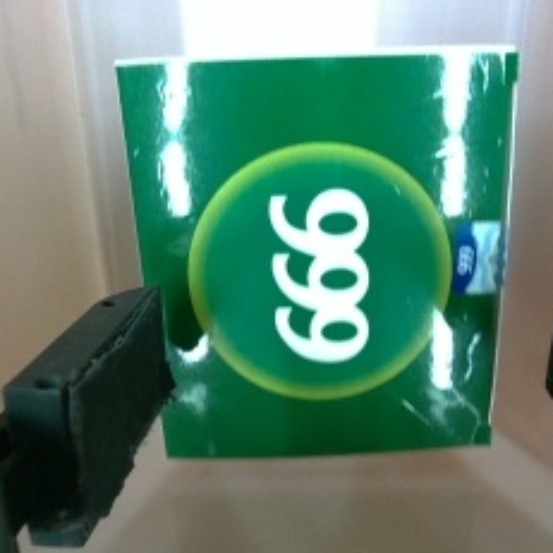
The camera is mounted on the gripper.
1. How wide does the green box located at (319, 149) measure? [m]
approx. 0.070 meters
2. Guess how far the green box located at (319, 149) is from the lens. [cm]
approx. 9.9 centimeters
